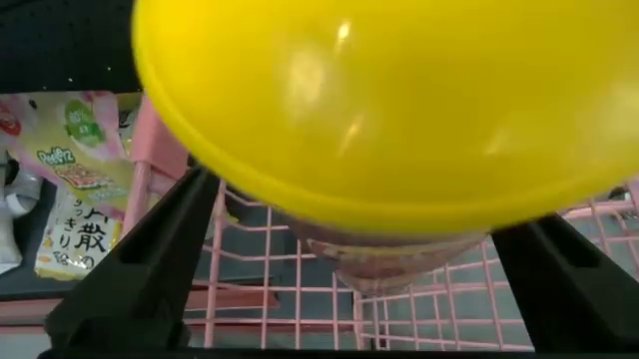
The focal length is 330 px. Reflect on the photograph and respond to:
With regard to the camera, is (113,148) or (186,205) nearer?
(186,205)

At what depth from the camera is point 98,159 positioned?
24.5cm

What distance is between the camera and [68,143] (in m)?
0.26

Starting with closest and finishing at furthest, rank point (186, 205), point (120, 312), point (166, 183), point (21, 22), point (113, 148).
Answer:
point (120, 312) < point (186, 205) < point (166, 183) < point (113, 148) < point (21, 22)

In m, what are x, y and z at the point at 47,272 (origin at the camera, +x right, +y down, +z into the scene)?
(-0.339, 0.114, 0.418)

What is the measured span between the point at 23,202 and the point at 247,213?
0.35 meters

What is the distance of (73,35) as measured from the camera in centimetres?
40.2

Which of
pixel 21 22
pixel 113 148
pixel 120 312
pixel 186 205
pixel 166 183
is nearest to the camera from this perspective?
pixel 120 312

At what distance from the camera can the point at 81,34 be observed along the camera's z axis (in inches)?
15.73

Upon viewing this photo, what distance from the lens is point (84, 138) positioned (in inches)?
9.42

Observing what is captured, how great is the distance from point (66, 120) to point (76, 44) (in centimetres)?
24.7

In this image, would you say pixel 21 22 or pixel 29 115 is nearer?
pixel 29 115

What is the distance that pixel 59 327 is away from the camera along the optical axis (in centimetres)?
6.3

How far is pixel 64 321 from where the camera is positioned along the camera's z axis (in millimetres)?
64

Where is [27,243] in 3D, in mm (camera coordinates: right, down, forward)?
(-406, 86, 467)

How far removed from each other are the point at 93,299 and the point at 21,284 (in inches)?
20.54

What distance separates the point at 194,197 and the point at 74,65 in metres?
0.48

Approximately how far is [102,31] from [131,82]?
0.281 ft

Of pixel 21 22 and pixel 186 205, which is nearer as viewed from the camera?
pixel 186 205

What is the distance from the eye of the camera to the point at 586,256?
79mm

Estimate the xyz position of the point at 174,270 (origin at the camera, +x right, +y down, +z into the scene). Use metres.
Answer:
(-0.037, 0.023, 0.087)

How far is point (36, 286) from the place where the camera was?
1.417 feet

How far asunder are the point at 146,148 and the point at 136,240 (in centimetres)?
9.1
